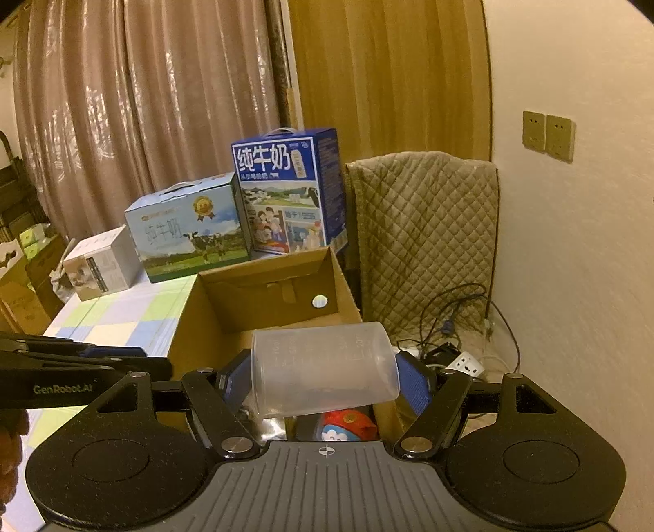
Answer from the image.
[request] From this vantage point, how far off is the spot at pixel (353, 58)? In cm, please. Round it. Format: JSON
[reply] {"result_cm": 56}
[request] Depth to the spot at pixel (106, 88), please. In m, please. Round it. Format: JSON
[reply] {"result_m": 1.07}
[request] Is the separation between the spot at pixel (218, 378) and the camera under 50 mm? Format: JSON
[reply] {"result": false}
